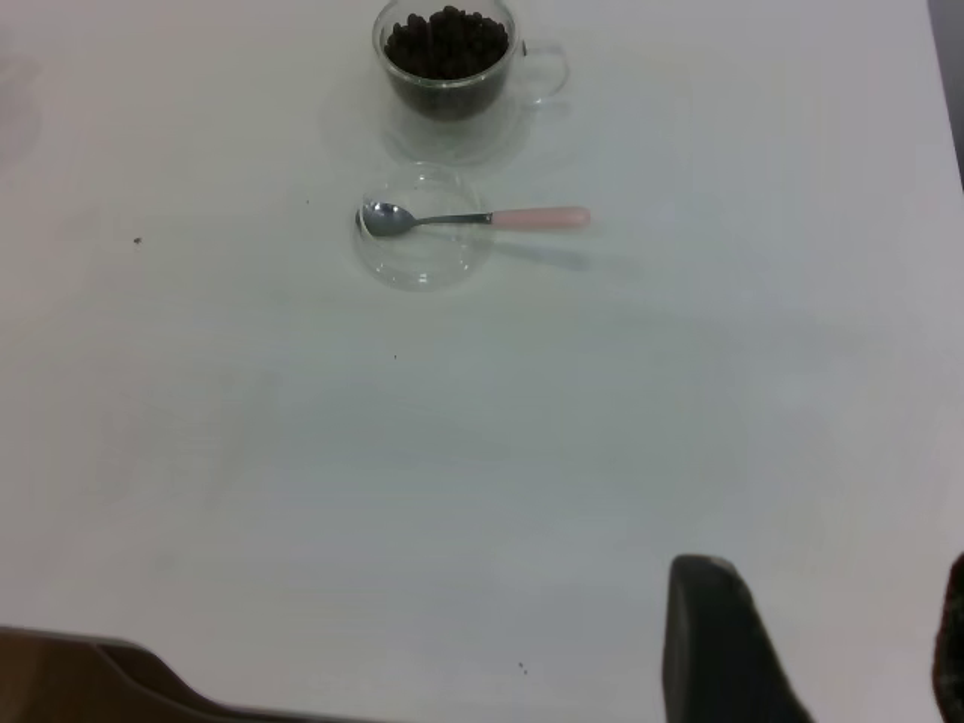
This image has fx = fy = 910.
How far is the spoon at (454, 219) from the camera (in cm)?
57.0
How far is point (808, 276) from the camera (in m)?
0.550
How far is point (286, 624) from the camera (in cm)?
46.1
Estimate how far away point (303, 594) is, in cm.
46.8
